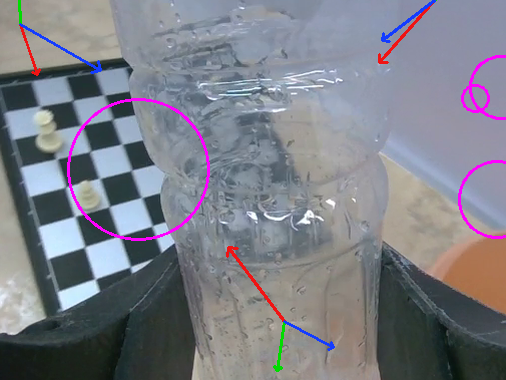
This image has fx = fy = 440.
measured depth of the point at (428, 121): 59cm
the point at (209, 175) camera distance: 12cm
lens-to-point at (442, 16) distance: 48cm
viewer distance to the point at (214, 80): 12cm
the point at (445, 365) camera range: 8cm
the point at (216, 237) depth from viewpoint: 12cm
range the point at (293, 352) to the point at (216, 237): 4cm
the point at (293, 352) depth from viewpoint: 13cm
